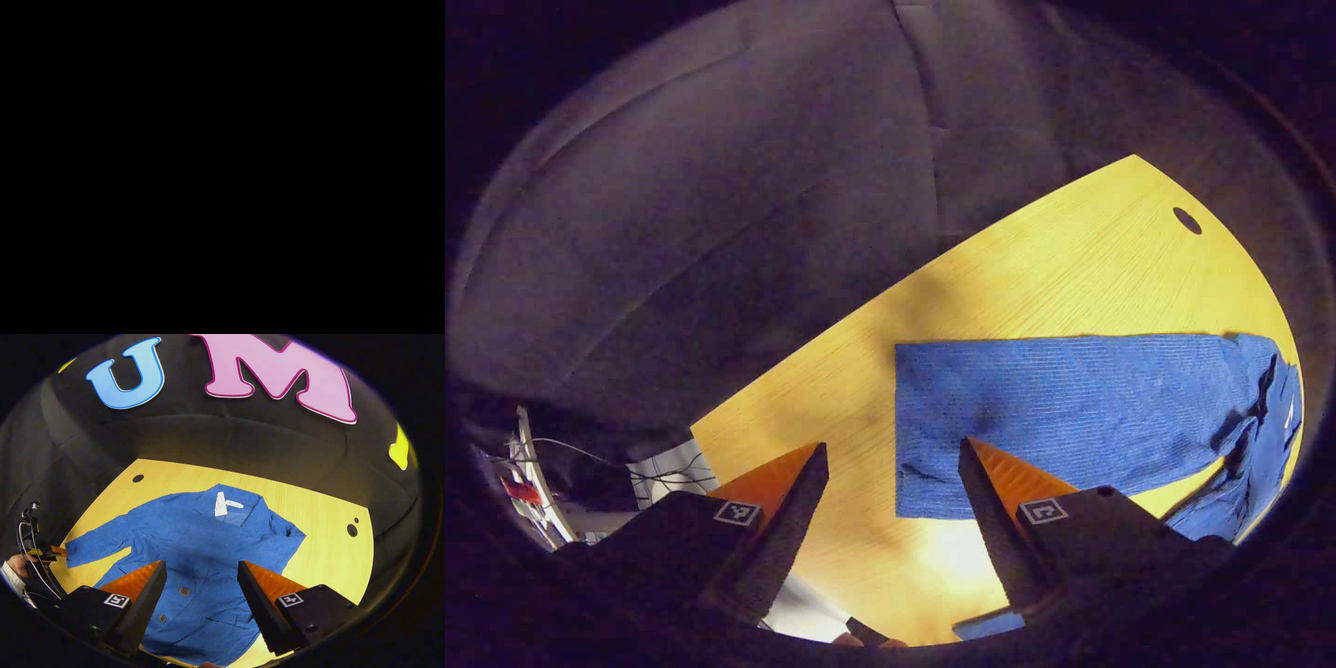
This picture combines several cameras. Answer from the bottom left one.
What's the spatial distance between the blue garment at x=198, y=543 and the counter at x=314, y=519 (mm)?
366 millimetres
Is the surface at x=254, y=487 nearer to the camera than the blue garment at x=198, y=543, or the other way round?
the blue garment at x=198, y=543
Which is farther out, the surface at x=235, y=450 or the surface at x=291, y=430?
the surface at x=235, y=450
How much more remote from the camera is the surface at x=252, y=447 than the surface at x=188, y=410 (mm)?
77 millimetres
Okay, the surface at x=125, y=526 versus the surface at x=207, y=582: which one's closer to the camera?
the surface at x=207, y=582
How far back from the lens is the counter at x=314, y=519 (mm)?
408 millimetres
Work out how far the surface at x=291, y=430 is from the surface at x=252, y=447. Answer in mm.
138 millimetres
